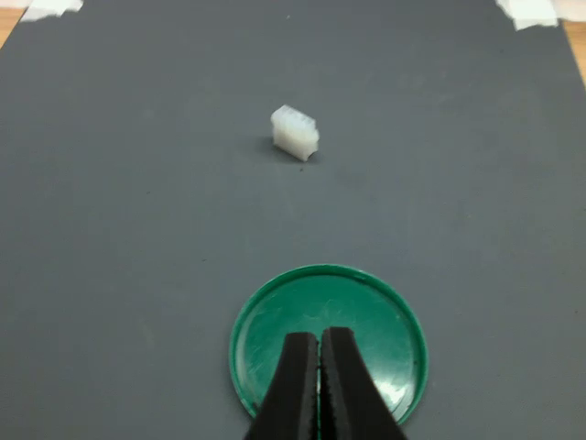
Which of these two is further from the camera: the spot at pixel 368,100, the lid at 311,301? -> The spot at pixel 368,100
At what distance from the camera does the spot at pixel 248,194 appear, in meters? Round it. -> Approximately 0.31m
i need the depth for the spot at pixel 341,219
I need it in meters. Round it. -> Approximately 0.30m
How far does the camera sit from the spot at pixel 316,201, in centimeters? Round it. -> Approximately 31cm
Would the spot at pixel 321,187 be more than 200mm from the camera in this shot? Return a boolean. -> True
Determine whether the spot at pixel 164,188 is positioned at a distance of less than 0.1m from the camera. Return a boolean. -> False
